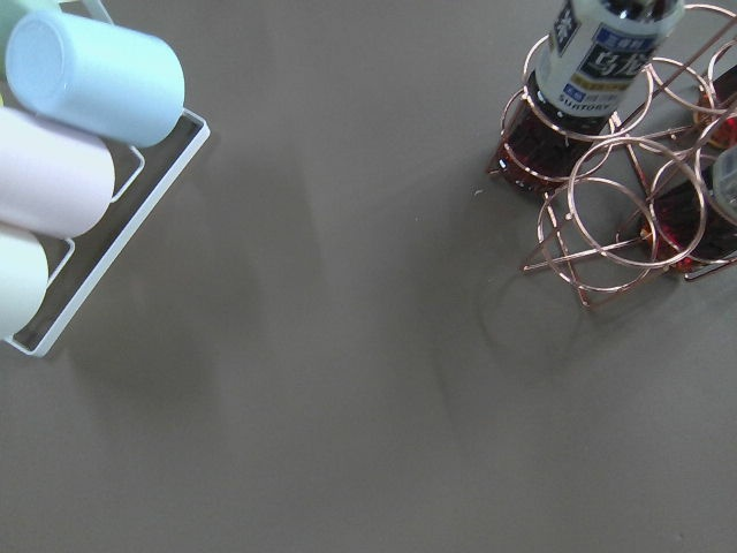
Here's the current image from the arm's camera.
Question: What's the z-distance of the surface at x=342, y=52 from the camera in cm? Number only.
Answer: 49

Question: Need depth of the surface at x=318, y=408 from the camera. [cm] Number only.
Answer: 40

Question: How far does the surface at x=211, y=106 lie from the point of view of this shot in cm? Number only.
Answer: 48

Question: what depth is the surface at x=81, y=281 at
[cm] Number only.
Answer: 43

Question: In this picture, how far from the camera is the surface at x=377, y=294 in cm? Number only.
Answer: 43

